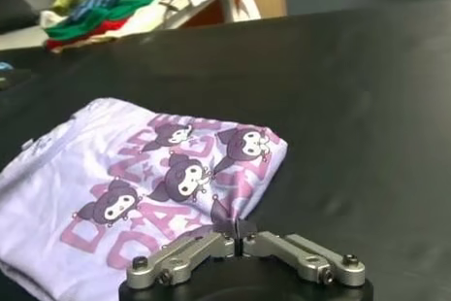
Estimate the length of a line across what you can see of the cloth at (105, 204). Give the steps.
Physical span ≈ 20.6 cm
Endpoints: (16, 280), (207, 120)
Span in pixels = √((207 - 16)² + (280 - 120)²) = 249 px
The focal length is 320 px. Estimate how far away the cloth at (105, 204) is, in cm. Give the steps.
Distance from the camera = focal length · physical span / span in pixels = 320 · 20.6 / 249 = 26.5 cm
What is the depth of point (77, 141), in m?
0.33
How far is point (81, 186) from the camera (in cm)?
28.2
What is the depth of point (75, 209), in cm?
26.5
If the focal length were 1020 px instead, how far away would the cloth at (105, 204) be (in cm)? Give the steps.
Distance from the camera = focal length · physical span / span in pixels = 1020 · 20.6 / 249 = 84.4 cm
